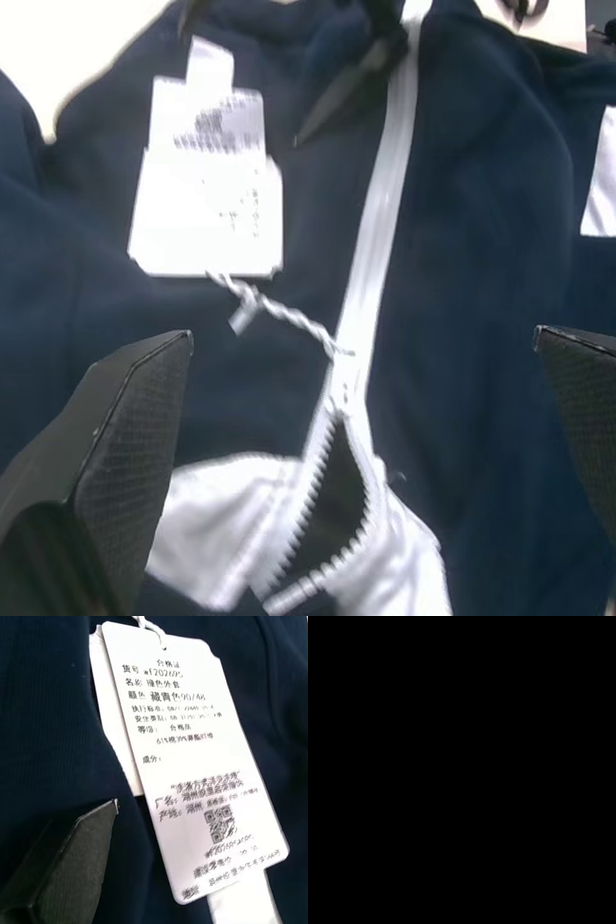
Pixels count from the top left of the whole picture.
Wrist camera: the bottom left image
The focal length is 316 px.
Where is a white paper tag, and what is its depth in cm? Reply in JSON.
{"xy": [187, 774], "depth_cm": 12.6}
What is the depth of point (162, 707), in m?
0.127
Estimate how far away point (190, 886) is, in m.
0.114
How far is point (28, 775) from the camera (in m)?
0.084
